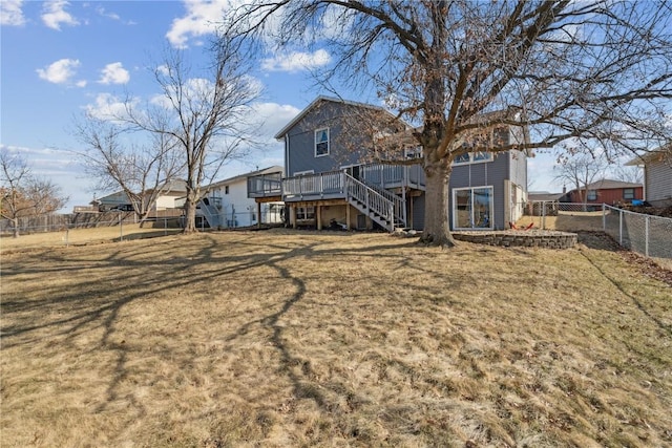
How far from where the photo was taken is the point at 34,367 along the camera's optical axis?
4.82 metres

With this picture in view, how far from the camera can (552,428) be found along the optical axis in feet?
10.1

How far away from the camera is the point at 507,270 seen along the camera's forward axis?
25.2ft

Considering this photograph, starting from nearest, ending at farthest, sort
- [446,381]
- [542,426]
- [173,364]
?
[542,426] < [446,381] < [173,364]

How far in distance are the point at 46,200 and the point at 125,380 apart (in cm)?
5153

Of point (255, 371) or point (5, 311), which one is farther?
point (5, 311)

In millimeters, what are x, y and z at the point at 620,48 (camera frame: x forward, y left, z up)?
(6664, -5016, 3097)

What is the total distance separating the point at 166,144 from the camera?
28594 millimetres

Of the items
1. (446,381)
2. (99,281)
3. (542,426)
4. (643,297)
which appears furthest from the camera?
(99,281)

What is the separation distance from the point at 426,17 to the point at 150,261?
31.6 ft

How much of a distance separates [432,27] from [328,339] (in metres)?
7.38

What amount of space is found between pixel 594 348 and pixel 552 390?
129cm

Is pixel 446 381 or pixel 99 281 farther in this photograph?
pixel 99 281

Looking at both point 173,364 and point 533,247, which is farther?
point 533,247

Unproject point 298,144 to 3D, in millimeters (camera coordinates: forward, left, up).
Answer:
(22016, 2175, 4656)

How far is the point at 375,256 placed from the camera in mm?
9156

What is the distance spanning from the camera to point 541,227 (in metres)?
15.8

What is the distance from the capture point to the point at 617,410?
3305 mm

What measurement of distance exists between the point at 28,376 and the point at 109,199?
177ft

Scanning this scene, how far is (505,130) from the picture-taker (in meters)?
9.68

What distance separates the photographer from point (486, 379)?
12.5 ft

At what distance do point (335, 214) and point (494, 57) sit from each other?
45.1 feet

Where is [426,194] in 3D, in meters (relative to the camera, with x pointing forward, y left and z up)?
(10.34, -2.49, 0.81)
